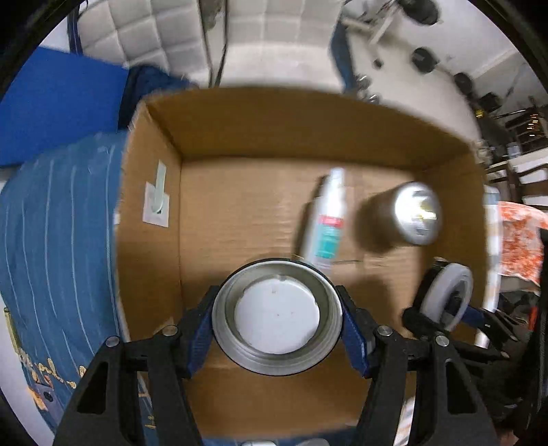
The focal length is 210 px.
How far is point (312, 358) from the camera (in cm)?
9.1
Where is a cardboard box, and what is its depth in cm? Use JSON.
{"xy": [246, 157], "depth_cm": 21.7}
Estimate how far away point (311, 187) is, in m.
0.226
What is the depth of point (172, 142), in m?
0.171
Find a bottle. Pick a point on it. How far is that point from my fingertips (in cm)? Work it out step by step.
Where the fingertips would meet: pixel (275, 287), depth ≈ 13.1 cm
Bottle: pixel (322, 234), depth ≈ 19.7 cm
Ahead = object depth - fingertip depth = 19.7 - 13.1 = 6.6 cm
Right of the fingertips ≈ 4.4 cm
Down from the fingertips ≈ -3.3 cm
Total distance = sqrt(ahead^2 + right^2 + down^2) = sqrt(6.6^2 + 4.4^2 + (-3.3)^2) = 8.6 cm
